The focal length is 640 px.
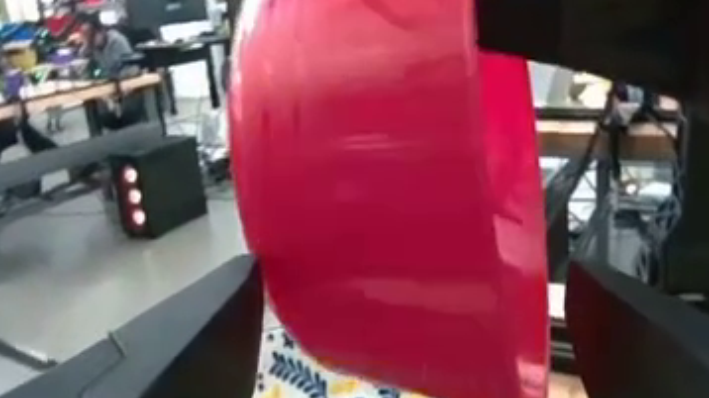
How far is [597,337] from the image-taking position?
0.095m

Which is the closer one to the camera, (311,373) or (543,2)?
(543,2)

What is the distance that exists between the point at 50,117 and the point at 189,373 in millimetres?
3764

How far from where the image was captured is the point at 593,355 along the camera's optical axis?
9.6 cm

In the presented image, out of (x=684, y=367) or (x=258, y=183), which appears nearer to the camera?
(x=684, y=367)

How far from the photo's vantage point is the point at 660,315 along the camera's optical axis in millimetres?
83

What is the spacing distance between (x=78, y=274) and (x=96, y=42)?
1.437 meters

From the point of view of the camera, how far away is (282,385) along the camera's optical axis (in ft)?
0.985

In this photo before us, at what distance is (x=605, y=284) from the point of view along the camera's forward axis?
9.4 cm

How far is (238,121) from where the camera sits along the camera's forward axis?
0.114m

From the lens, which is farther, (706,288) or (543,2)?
(706,288)

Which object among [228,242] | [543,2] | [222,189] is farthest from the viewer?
[222,189]

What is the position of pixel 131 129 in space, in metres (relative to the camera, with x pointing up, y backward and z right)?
(0.405, -3.748, -1.296)

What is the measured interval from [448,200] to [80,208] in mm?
4371

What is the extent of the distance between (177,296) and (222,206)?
12.809 ft

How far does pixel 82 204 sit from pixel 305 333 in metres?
4.422

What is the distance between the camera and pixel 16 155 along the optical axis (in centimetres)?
338.9

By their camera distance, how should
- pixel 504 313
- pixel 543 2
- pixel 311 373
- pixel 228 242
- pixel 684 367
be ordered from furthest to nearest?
pixel 228 242 → pixel 311 373 → pixel 543 2 → pixel 504 313 → pixel 684 367

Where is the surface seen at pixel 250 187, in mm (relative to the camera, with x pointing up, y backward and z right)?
(2, -113, -18)

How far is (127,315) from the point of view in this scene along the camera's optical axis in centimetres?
268.2

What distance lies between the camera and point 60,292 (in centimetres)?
296.9

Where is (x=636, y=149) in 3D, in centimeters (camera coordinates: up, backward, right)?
(12.2, -155.5, 69.4)
